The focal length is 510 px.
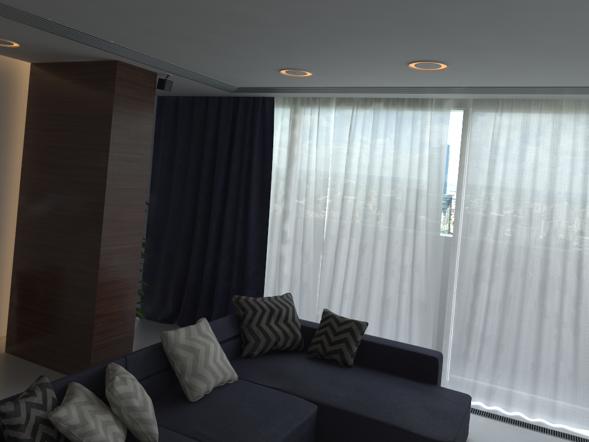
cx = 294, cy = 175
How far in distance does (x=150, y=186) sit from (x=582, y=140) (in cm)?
440

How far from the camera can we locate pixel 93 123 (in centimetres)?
409

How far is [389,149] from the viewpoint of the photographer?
187 inches

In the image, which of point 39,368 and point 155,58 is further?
point 39,368

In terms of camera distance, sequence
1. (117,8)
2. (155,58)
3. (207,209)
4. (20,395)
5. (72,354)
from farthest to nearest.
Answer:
1. (207,209)
2. (72,354)
3. (155,58)
4. (117,8)
5. (20,395)

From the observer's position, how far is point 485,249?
4257 millimetres

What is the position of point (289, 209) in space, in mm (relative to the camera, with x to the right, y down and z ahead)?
(-56, 347, 5164)

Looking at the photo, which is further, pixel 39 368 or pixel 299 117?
pixel 299 117

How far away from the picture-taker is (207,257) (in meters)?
5.45

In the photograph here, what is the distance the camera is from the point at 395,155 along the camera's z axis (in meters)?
4.65

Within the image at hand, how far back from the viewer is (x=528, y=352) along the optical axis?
4118 mm

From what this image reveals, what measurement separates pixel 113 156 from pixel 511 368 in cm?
363

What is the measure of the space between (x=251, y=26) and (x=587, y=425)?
3.84 meters

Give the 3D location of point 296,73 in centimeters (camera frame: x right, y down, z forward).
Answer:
(2, -78, 387)

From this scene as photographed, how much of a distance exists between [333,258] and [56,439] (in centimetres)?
304

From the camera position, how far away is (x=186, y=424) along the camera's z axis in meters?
2.88

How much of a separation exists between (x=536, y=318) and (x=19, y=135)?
4679 mm

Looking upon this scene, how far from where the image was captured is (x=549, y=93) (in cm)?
380

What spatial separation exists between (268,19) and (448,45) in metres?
1.00

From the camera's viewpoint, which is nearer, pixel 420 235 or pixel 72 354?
pixel 72 354

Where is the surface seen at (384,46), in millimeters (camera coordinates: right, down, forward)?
(520, -743, 2933)

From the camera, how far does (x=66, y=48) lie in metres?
3.72

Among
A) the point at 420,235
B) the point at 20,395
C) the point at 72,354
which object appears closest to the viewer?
the point at 20,395
